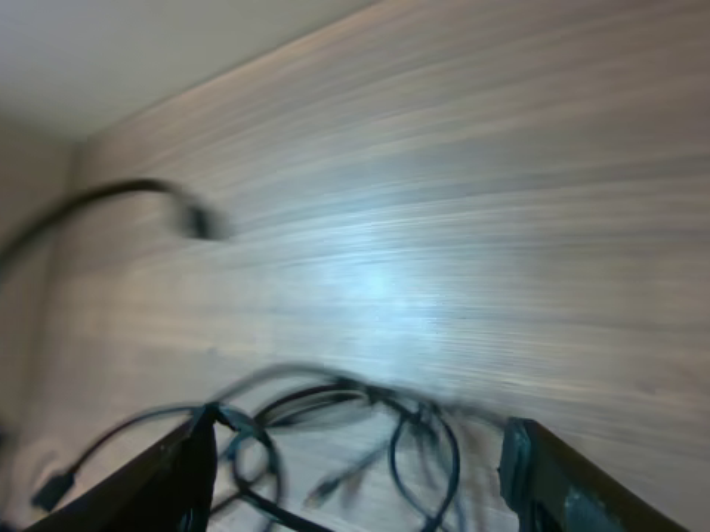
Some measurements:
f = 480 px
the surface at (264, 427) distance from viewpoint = 49.2cm
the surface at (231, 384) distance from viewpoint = 53.6cm
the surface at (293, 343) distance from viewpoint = 48.8cm
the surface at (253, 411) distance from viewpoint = 50.6cm
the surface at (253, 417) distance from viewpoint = 50.4cm
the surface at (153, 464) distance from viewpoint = 7.1cm
